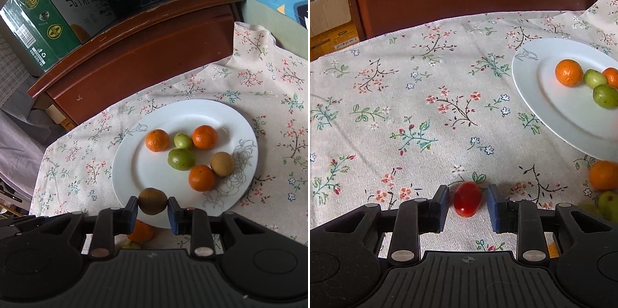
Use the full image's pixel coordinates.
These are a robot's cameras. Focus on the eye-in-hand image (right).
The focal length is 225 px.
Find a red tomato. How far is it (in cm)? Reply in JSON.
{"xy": [467, 198], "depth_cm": 15.3}
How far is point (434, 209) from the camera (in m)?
0.110
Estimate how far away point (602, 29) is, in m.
0.352
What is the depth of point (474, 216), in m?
0.162
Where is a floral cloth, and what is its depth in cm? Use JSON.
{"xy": [409, 109], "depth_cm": 21.5}
